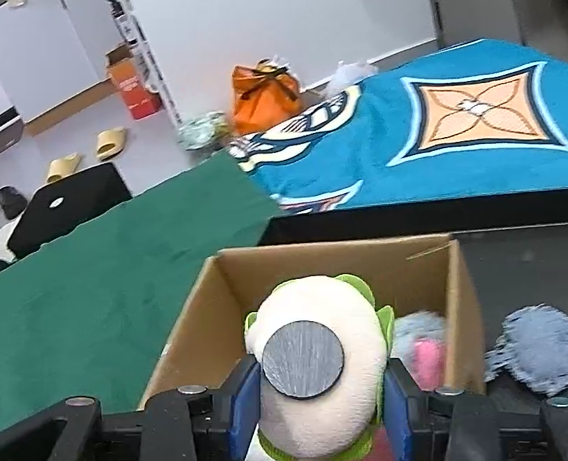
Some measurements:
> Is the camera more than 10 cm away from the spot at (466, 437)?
No.
